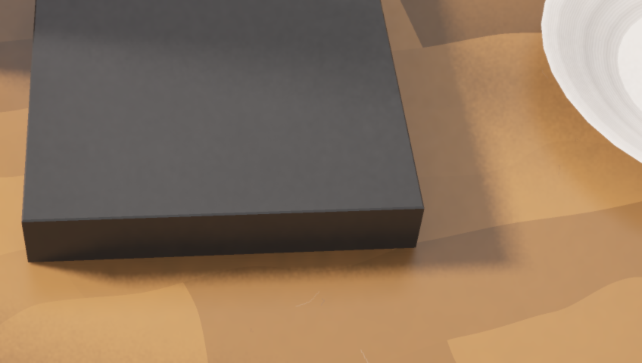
How far away from the viewer does the spot at x=596, y=75 sit? (in millimeters) Reply in plain English.
Along the camera's viewing axis, the spot at x=596, y=75 is 724 millimeters out.
How far is the spot at x=118, y=73 from where the picture was taken? (in millimeters) Reply in plain English.
The spot at x=118, y=73 sits 662 millimeters from the camera.
the depth at the spot at x=319, y=10? (in millimeters) Reply in plain English.
Measured from the camera, the spot at x=319, y=10 is 707 millimeters away.
Compute the norm of the vector from the spot at x=319, y=10 to the spot at x=118, y=73. (in millimeters) Reply in plain English.
From the spot at x=319, y=10 to the spot at x=118, y=73 it is 123 millimeters.
In this picture, how far from the camera is the spot at x=189, y=110? (in millimeters) Reply in plain English.
In camera coordinates, the spot at x=189, y=110 has a depth of 648 millimeters.
From the camera, how far is the spot at x=385, y=44? (in millimeters) Reply in plain English.
The spot at x=385, y=44 appears at a camera distance of 693 millimeters.
What's the distance from my viewpoint to the spot at x=119, y=1? (in millimeters) Reply in plain English.
The z-distance from the camera to the spot at x=119, y=1 is 699 millimeters.
Give an estimate of the distance between the spot at x=119, y=1 and the spot at x=620, y=324. (in millimeters) Reply in plain English.
A string stretched from the spot at x=119, y=1 to the spot at x=620, y=324 would measure 323 millimeters.
